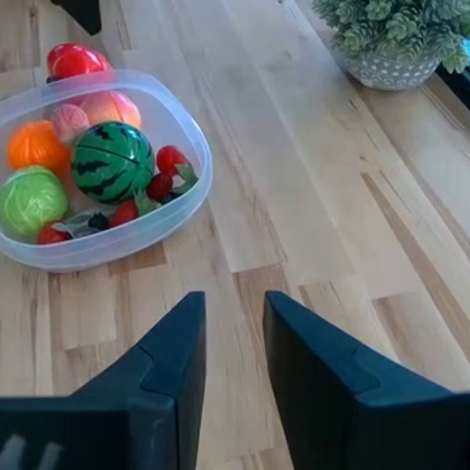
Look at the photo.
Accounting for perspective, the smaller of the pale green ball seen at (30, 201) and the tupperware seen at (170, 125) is the pale green ball.
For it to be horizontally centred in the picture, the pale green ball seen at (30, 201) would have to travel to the right.
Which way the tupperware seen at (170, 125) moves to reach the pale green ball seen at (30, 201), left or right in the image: left.
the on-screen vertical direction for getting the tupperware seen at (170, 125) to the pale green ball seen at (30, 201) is down
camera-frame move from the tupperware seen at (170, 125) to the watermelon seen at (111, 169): 1.4 inches left, 1.8 inches down and 2.4 inches back
